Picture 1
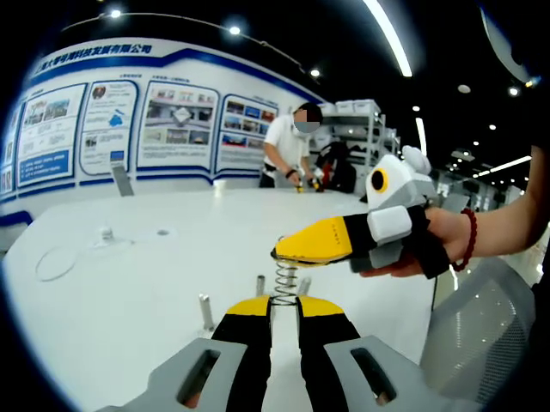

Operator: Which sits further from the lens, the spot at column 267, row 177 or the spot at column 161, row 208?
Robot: the spot at column 267, row 177
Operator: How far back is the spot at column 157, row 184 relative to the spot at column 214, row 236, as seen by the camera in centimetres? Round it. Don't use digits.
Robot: one hundred thirty centimetres
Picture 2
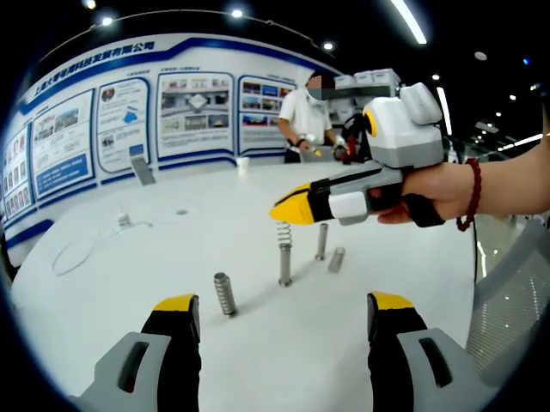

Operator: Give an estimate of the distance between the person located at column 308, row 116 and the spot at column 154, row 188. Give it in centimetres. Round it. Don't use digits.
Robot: one hundred twenty-five centimetres
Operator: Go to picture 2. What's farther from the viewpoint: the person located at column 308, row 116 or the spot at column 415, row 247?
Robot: the person located at column 308, row 116
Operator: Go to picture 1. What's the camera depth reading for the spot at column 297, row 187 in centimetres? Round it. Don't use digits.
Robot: one hundred forty centimetres
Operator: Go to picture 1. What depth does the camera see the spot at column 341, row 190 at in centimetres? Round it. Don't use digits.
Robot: two hundred forty centimetres
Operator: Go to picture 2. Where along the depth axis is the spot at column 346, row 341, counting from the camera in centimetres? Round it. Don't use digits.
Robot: fourteen centimetres
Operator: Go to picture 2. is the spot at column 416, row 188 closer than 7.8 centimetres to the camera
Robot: no
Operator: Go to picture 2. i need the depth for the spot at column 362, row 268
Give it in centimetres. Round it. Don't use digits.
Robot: twenty-four centimetres
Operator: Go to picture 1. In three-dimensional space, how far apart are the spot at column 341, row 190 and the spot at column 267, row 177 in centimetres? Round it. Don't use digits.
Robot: one hundred twenty-five centimetres
